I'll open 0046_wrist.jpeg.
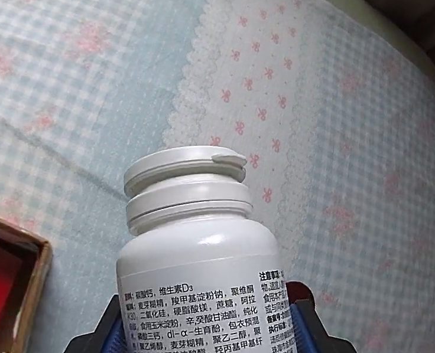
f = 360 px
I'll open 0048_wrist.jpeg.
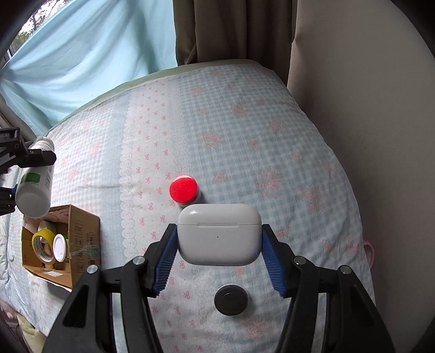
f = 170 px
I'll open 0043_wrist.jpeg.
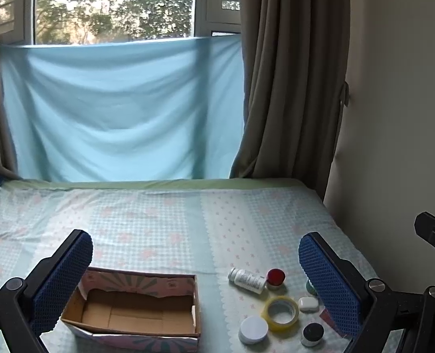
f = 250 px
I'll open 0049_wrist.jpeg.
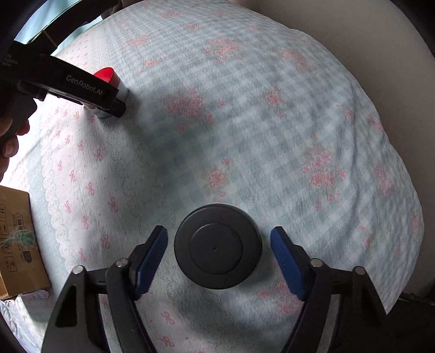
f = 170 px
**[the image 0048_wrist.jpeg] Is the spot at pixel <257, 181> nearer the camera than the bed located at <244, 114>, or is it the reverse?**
the spot at pixel <257, 181>

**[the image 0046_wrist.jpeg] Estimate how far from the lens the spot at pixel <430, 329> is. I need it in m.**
approx. 0.459 meters

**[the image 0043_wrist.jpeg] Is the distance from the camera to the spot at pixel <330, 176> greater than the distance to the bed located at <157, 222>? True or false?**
true

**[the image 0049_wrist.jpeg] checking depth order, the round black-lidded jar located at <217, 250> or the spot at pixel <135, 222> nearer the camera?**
the round black-lidded jar located at <217, 250>

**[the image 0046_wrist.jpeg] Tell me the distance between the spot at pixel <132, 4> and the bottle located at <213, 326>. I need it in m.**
approx. 0.406 meters

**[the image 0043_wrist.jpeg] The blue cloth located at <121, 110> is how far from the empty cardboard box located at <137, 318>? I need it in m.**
approx. 0.917 meters

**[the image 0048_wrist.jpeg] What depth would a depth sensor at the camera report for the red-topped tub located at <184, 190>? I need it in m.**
approx. 0.288 meters

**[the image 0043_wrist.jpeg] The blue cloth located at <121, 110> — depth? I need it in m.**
approx. 1.082 meters

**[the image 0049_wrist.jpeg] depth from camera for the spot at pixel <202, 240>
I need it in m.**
approx. 0.091 meters

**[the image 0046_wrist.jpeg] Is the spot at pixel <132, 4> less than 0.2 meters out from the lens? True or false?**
false

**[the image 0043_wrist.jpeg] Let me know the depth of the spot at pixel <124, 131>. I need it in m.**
approx. 1.130 meters

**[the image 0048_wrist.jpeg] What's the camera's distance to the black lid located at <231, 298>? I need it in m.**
approx. 0.206 meters

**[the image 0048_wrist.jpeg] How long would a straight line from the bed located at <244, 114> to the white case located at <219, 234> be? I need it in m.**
approx. 0.369 meters

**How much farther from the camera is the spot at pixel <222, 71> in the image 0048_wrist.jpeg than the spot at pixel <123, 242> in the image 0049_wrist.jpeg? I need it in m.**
0.344 meters

